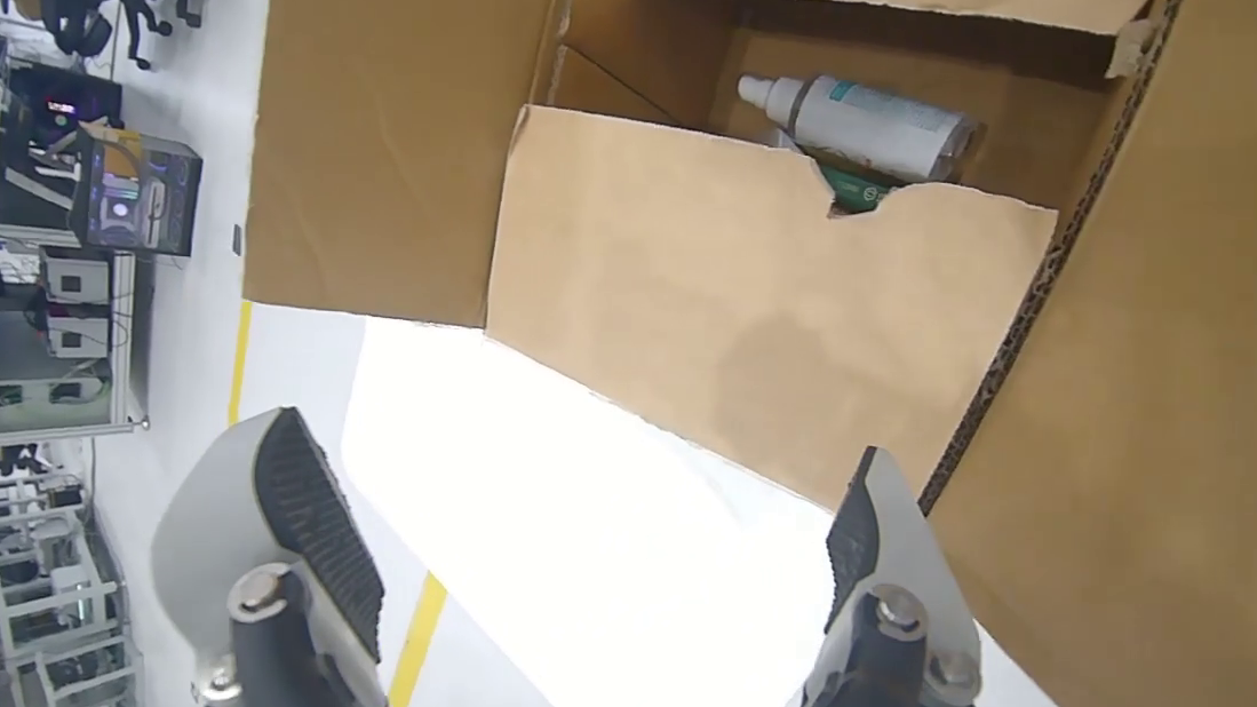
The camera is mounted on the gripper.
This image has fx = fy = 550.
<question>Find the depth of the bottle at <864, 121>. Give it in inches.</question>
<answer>11.8in</answer>
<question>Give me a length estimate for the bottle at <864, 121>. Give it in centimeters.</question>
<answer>14.2cm</answer>
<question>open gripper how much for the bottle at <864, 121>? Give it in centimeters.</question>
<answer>3.9cm</answer>
